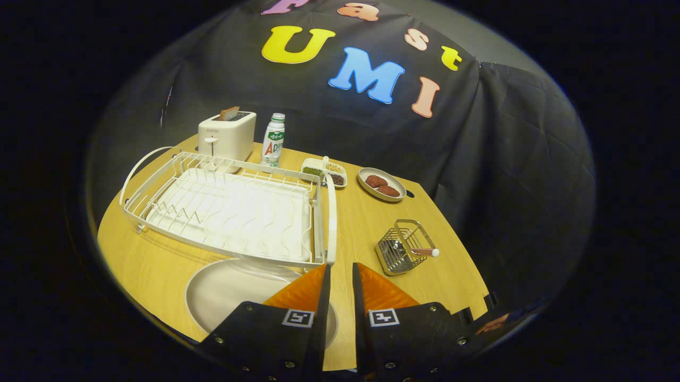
- Which is nearer in depth, the spot at 306,148 or the spot at 212,157?
Options: the spot at 306,148 | the spot at 212,157
- the spot at 212,157
- What distance is the spot at 469,189 from the camera at?
Options: 36 inches | 21 inches
- 36 inches
- how far the spot at 465,144 from the spot at 469,189
Options: 13 inches | 27 inches | 55 inches | 7 inches
- 13 inches
- Work out how far the spot at 212,157 is from the spot at 452,161.
Options: 89 inches | 28 inches | 50 inches
- 50 inches
- Compute the depth of the spot at 465,144 in camera coordinates.
Options: 35 inches | 72 inches | 149 inches
- 35 inches
